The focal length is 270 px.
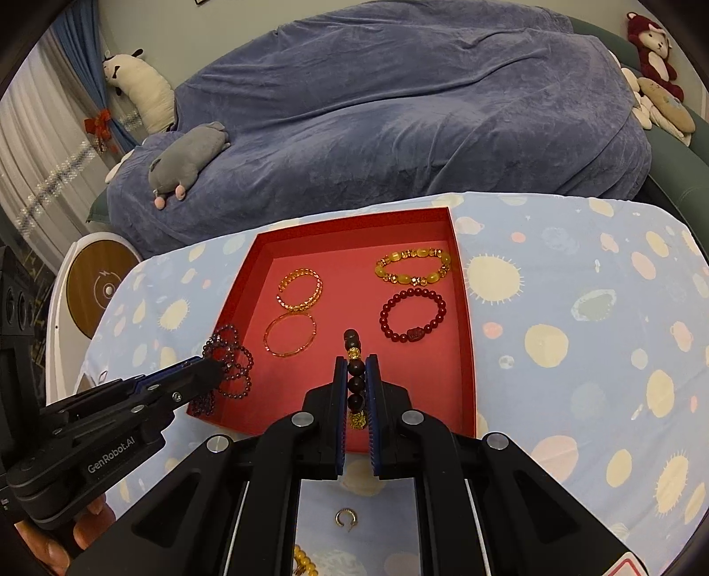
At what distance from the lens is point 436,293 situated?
274 millimetres

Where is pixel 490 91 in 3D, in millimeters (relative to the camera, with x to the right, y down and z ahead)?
(500, -769, 714)

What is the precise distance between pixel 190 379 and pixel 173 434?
0.216 m

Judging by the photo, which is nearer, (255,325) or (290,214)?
(255,325)

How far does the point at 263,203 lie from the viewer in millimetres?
821

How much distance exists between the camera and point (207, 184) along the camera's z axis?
83.7 centimetres

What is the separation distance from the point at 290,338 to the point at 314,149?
66.1 cm

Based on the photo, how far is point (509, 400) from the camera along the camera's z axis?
19.3 cm

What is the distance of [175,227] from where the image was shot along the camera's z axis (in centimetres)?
89.9

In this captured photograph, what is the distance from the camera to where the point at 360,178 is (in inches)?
29.06

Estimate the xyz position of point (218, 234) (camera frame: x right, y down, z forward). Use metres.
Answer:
(-0.516, -0.239, 0.922)

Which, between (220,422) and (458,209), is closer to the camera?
(220,422)

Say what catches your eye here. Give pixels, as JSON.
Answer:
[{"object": "dark round-beaded bracelet", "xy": [355, 376]}]

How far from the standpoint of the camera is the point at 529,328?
0.222m

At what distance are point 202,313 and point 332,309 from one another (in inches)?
8.13

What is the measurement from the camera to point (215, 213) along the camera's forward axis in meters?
0.854

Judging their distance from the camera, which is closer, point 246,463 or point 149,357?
point 246,463

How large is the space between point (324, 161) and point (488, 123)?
19.71 inches
